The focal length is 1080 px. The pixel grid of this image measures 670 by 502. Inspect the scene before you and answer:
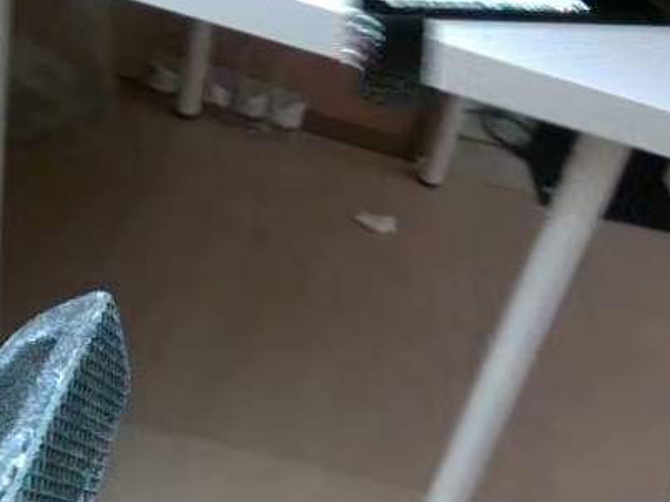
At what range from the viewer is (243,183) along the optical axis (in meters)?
1.819

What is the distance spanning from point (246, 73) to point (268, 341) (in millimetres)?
556

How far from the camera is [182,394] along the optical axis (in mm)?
1409

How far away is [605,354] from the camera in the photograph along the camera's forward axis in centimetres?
170.3

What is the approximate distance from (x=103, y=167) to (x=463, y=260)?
1.937 feet

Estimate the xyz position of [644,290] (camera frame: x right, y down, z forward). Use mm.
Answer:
(541, 69, 1885)

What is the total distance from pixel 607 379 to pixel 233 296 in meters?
0.587

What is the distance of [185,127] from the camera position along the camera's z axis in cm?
191.3

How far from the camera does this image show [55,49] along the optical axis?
1.653 m

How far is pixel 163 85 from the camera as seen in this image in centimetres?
193.6

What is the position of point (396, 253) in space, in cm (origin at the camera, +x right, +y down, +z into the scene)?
(9.5, 0.6, 176.7)

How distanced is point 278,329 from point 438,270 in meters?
0.332

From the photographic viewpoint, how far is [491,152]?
2.108m

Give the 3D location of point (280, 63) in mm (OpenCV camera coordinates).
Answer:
(-95, -311, 1882)

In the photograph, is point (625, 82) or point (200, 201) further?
point (200, 201)

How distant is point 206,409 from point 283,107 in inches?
26.47

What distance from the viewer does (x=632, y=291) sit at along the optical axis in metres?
1.865

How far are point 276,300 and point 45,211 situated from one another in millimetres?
363

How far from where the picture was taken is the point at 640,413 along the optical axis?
1.613 metres
